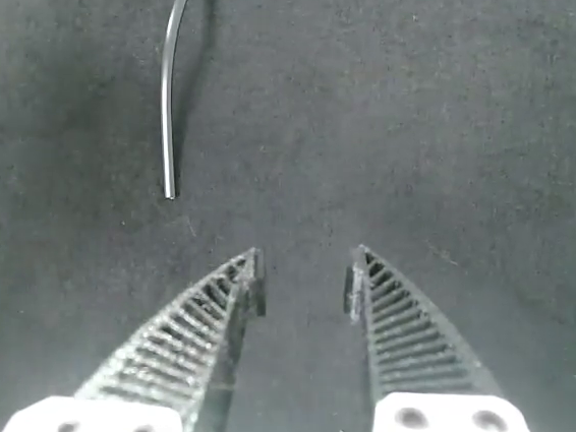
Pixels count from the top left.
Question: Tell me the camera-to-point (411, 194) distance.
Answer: 21.2 cm

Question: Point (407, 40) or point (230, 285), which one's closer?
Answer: Point (230, 285)

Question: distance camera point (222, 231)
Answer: 20.9 cm

